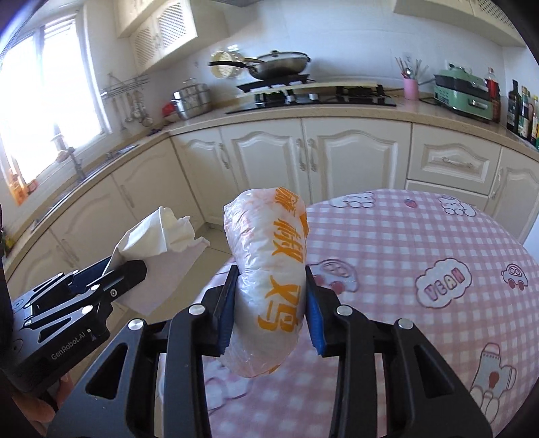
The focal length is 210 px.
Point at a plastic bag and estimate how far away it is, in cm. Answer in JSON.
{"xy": [269, 279], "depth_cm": 9.5}
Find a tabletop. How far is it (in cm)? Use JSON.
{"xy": [420, 236], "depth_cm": 24.1}
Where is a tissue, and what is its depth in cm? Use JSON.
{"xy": [161, 232], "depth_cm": 13.5}
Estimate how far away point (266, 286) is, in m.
0.093
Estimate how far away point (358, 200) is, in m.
0.331
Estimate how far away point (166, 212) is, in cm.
14.6
